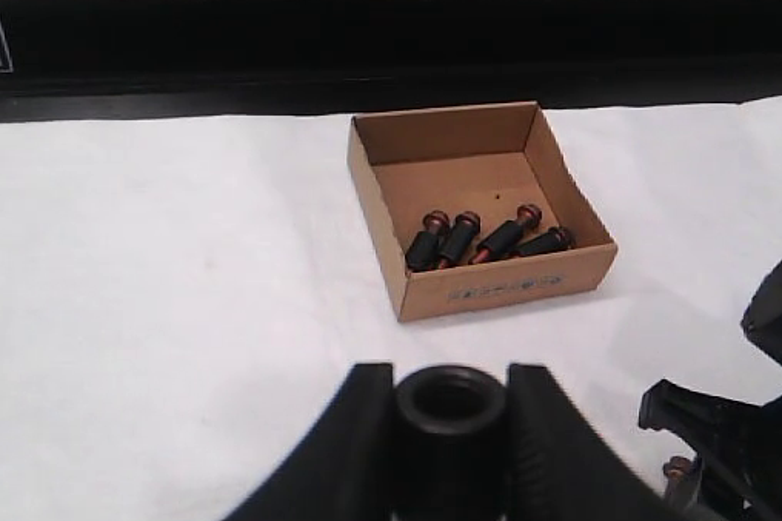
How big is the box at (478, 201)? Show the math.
True size ≈ 15.5 cm
Edges: (367, 222), (574, 184)
Apparent size = √((574 - 367)² + (222 - 184)²) = 210 px
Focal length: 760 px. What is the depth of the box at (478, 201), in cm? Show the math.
Distance from the camera = focal length × true size / apparent size = 760 × 15.5 / 210 = 56.1 cm
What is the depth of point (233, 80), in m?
0.646
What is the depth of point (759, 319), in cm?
31.0
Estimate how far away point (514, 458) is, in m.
0.102
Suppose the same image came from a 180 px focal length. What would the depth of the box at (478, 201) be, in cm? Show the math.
Distance from the camera = focal length × true size / apparent size = 180 × 15.5 / 210 = 13.3 cm
